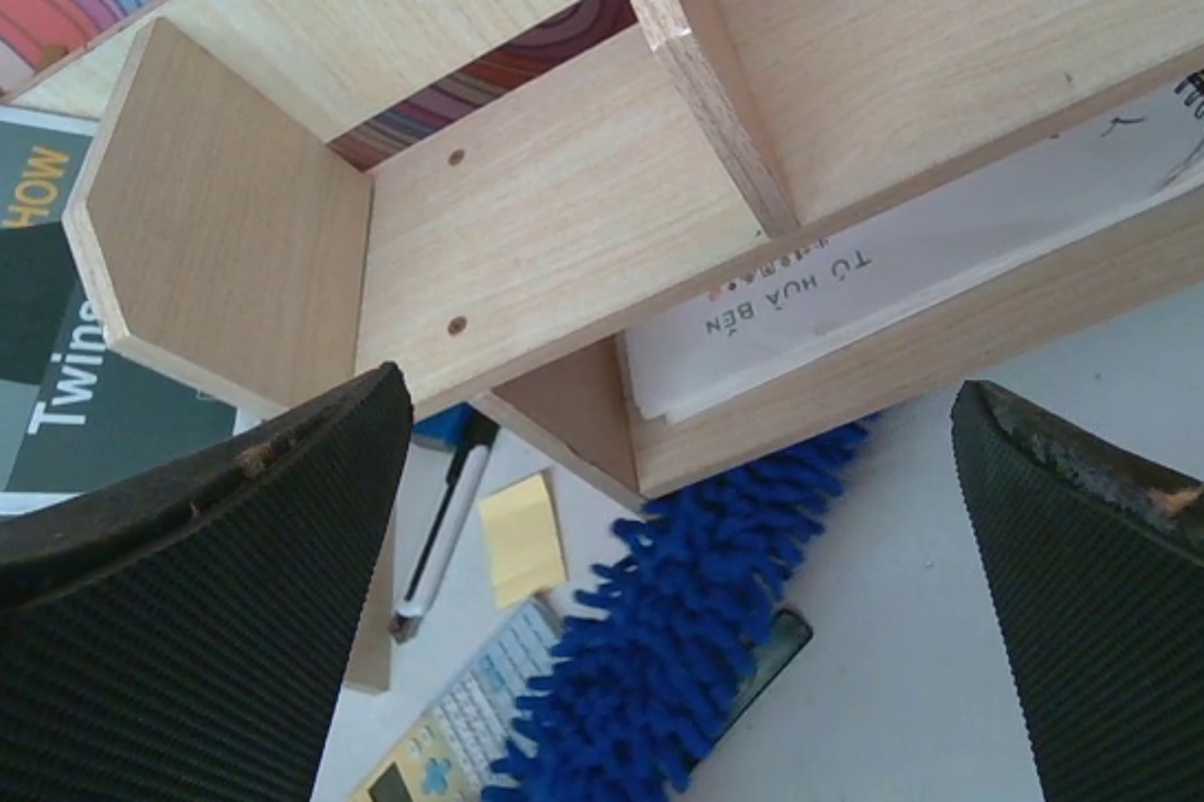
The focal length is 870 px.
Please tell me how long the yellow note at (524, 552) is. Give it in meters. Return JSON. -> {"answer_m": 0.073}
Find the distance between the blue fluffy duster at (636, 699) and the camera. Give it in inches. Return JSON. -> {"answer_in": 14.5}
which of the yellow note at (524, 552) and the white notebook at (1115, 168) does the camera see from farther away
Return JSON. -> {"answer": "yellow note"}
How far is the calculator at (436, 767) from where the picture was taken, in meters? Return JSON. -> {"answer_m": 0.497}
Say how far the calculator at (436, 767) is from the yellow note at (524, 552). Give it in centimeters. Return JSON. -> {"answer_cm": 13.0}
